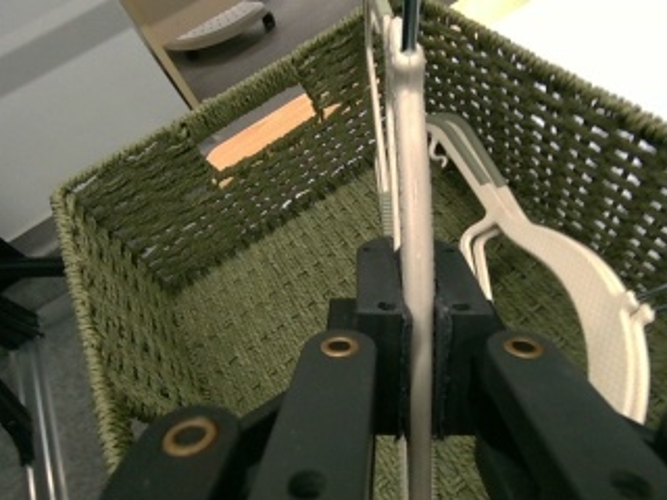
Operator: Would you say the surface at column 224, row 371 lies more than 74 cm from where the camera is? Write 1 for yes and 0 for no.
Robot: 0
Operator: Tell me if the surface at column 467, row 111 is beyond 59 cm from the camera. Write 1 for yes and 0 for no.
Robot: 0
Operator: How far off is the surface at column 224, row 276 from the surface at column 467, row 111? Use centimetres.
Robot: 21.6 cm
